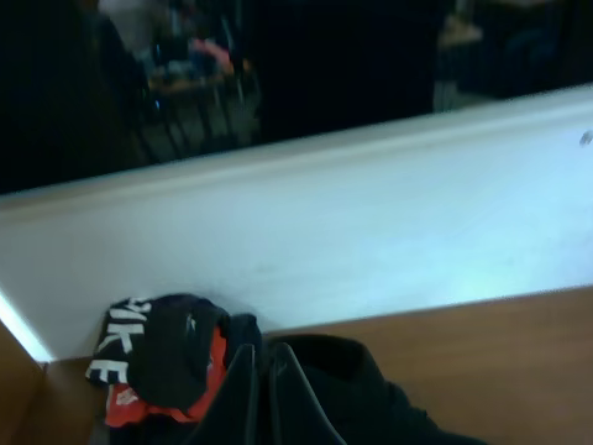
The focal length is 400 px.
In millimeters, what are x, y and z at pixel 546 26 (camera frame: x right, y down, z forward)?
(370, -291, 617)

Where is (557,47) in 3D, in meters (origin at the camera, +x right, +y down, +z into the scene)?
(0.396, -0.265, 0.632)

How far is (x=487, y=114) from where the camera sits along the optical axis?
24.59 inches

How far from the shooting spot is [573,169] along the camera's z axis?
665 millimetres

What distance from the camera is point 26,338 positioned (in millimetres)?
794

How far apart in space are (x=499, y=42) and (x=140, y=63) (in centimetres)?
54.3

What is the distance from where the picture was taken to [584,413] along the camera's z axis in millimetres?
627

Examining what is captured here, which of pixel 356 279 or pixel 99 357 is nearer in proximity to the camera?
pixel 99 357

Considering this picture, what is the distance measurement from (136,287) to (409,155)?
0.537 m

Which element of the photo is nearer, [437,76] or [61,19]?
[61,19]

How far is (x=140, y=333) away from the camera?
67.3cm

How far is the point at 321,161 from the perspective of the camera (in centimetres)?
62.1

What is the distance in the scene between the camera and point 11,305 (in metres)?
0.744

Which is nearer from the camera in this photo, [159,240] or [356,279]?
[159,240]

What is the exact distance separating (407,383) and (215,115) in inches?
21.85

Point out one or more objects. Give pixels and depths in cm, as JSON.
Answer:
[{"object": "white wall", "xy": [367, 223], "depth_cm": 69.3}]

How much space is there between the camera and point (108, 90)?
602mm

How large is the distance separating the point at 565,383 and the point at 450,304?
8.70 inches
